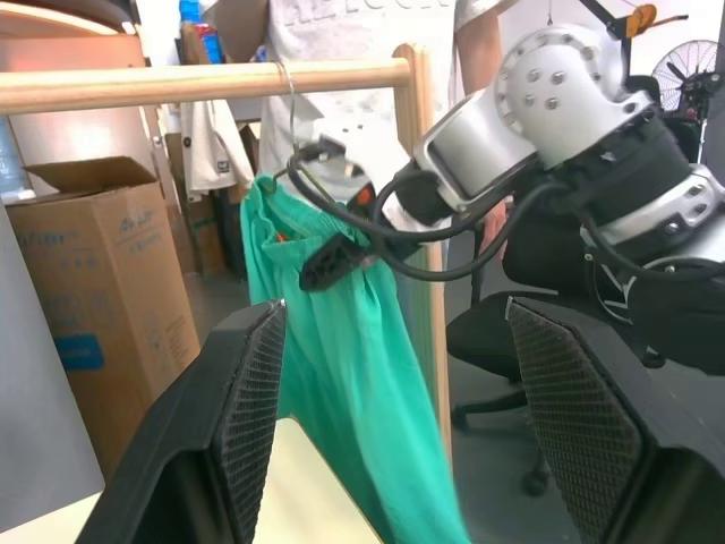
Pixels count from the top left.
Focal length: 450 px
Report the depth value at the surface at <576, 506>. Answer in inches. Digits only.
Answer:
3.0
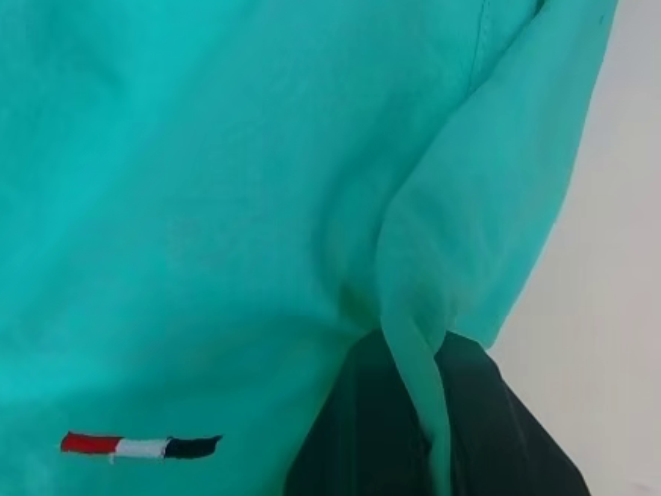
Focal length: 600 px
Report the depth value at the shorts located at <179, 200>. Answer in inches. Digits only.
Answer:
4.0
